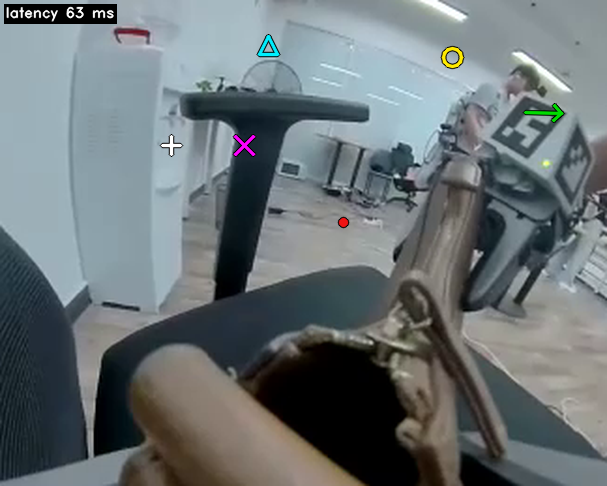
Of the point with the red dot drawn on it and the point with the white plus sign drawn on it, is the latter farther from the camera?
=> No.
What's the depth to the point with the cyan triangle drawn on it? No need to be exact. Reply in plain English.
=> Roughly 3717mm.
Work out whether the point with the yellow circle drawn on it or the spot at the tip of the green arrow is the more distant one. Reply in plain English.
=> That's the point with the yellow circle drawn on it.
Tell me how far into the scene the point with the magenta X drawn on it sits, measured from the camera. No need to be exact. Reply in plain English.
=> Around 337mm.
